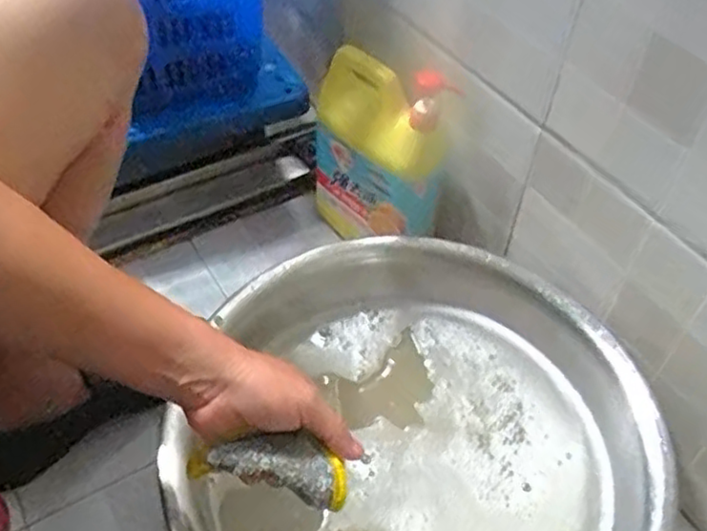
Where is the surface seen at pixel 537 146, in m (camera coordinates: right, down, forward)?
(0.192, -0.124, 0.724)

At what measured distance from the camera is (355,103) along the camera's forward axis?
2.717 feet

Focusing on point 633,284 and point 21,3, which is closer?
point 21,3

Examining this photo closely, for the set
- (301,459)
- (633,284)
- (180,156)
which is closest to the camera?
(301,459)

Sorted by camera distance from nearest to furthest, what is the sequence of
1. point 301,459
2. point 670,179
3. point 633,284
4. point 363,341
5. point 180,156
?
point 301,459, point 670,179, point 633,284, point 363,341, point 180,156

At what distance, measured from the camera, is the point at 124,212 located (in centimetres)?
95.7

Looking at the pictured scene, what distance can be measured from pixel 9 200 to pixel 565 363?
55.9 centimetres

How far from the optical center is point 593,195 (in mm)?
676

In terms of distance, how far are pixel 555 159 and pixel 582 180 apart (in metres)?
0.039

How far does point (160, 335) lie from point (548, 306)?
425mm

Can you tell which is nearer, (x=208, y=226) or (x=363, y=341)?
(x=363, y=341)

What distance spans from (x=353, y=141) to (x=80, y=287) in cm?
44.5

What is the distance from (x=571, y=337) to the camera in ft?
2.398

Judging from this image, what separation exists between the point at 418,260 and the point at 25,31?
44.8cm

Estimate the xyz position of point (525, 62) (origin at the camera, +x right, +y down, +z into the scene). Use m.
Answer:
(0.175, -0.206, 0.704)

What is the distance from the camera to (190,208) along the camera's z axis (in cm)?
99.5

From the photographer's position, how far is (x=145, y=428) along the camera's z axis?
71.4cm

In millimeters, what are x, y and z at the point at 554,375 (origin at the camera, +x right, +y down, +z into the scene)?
(218, 119, 749)

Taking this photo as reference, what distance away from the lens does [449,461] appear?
2.222 ft

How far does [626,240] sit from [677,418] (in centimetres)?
18.9

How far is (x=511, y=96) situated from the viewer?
29.06 inches

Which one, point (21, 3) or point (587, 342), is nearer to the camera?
point (21, 3)

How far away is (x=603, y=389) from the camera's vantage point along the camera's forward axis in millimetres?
706
